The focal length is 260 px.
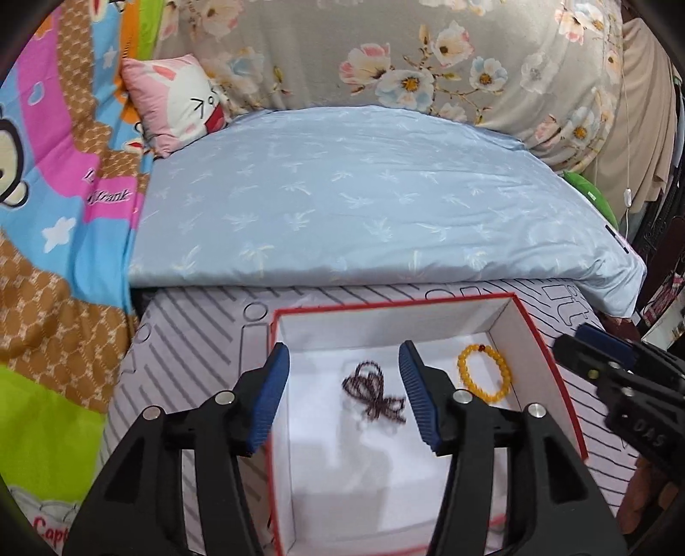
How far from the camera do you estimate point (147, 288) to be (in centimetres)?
27.4

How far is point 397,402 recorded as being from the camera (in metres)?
0.208

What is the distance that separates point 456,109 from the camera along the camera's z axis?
0.829 m

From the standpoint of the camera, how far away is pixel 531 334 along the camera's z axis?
0.195 meters

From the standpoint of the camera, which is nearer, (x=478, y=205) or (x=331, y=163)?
(x=478, y=205)

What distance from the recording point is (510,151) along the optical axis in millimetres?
810

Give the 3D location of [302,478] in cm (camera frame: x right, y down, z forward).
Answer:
(-3.1, 15.6, 15.9)

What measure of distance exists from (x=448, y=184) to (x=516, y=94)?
78.0 centimetres

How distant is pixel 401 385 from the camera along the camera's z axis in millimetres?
223

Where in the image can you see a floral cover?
(428, 56)

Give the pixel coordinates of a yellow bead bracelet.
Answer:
(483, 372)

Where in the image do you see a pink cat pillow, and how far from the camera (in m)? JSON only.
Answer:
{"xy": [179, 98], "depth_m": 0.502}

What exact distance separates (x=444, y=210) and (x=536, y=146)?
944mm

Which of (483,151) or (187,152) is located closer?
(187,152)

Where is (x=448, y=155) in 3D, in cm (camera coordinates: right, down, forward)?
(28.4, -33.1, 61.4)

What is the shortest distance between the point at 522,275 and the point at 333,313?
28.9 centimetres

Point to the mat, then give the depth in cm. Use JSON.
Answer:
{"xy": [192, 342], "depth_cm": 23.8}

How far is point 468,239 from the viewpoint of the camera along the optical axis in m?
0.331

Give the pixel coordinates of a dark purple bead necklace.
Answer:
(373, 393)

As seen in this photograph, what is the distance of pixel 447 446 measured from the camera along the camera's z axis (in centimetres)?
6.1

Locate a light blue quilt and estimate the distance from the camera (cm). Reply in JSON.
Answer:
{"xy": [363, 201], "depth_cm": 38.2}

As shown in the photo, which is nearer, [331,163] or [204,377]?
[204,377]

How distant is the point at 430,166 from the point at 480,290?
0.339m
